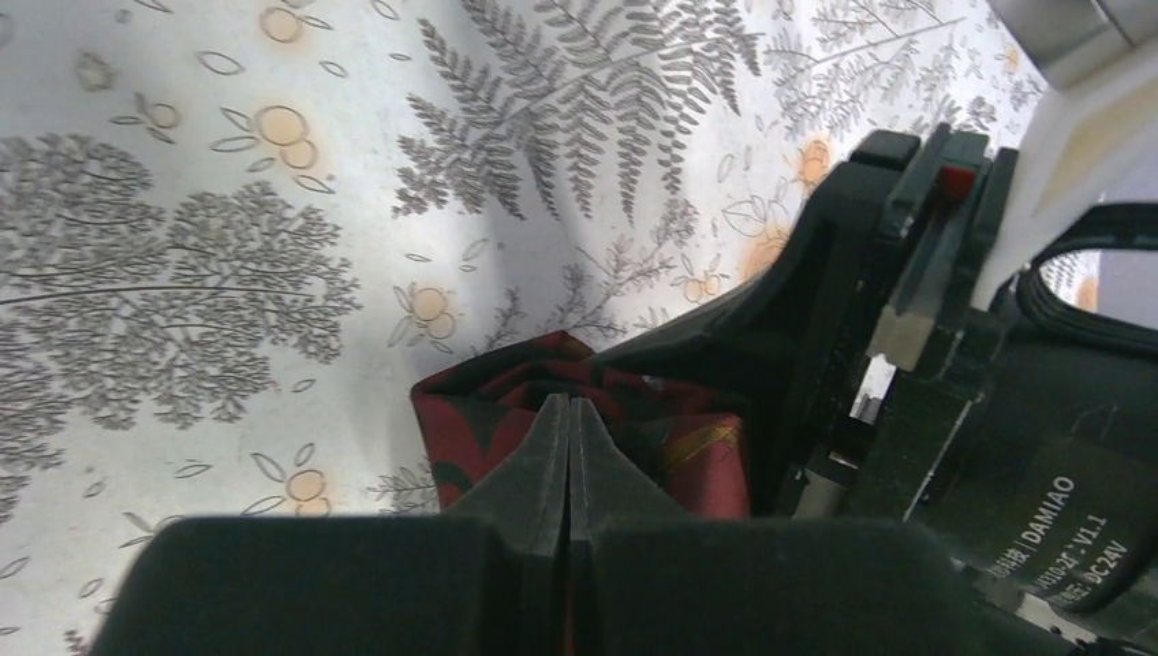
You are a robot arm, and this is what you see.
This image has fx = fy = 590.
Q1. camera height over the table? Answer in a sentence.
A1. The camera is 17.1 cm above the table.

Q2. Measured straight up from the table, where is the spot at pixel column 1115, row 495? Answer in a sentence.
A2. Relative to the table, the height of the spot at pixel column 1115, row 495 is 14.2 cm.

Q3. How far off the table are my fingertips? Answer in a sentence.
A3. The fingertips are 4.8 cm off the table.

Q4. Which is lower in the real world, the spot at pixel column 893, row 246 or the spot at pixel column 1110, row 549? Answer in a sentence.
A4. The one that's lower is the spot at pixel column 893, row 246.

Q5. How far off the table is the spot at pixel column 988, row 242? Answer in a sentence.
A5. Relative to the table, the height of the spot at pixel column 988, row 242 is 12.8 cm.

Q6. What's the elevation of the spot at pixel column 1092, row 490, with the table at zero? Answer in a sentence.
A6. The spot at pixel column 1092, row 490 is 14.0 cm above the table.

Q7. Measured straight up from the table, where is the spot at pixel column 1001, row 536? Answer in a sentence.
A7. Relative to the table, the height of the spot at pixel column 1001, row 536 is 13.0 cm.

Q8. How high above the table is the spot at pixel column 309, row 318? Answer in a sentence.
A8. Relative to the table, the height of the spot at pixel column 309, row 318 is 0.0 cm.

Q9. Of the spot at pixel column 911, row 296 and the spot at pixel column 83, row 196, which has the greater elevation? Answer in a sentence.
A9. Of the spot at pixel column 911, row 296 and the spot at pixel column 83, row 196, the spot at pixel column 911, row 296 is higher.

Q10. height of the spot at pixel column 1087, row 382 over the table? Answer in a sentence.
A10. Measured up from the table, the spot at pixel column 1087, row 382 is at 13.6 cm.

